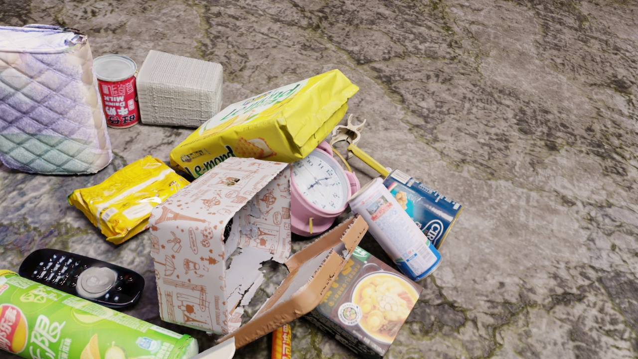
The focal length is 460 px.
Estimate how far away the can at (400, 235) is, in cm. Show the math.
Endpoints: (361, 188), (428, 275)
True size ~ 14.2 cm
Size in the image = sqrt((428 - 361)**2 + (275 - 188)**2) = 110 px
Distance from the camera = focal length * true size / size in the image = 460 * 14.2 / 110 = 59.4 cm
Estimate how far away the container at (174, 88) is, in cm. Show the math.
Endpoints: (136, 87), (222, 87)
True size ~ 13.5 cm
Size in the image = 222 - 136 = 86 px
Distance from the camera = focal length * true size / size in the image = 460 * 13.5 / 86 = 72.2 cm
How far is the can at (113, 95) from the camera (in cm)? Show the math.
Endpoints: (111, 54), (128, 127)
True size ~ 11.4 cm
Size in the image = sqrt((128 - 111)**2 + (127 - 54)**2) = 75 px
Distance from the camera = focal length * true size / size in the image = 460 * 11.4 / 75 = 69.9 cm
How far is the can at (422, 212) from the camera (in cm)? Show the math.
Endpoints: (383, 181), (454, 223)
True size ~ 11.4 cm
Size in the image = sqrt((454 - 383)**2 + (223 - 181)**2) = 82 px
Distance from the camera = focal length * true size / size in the image = 460 * 11.4 / 82 = 64.0 cm
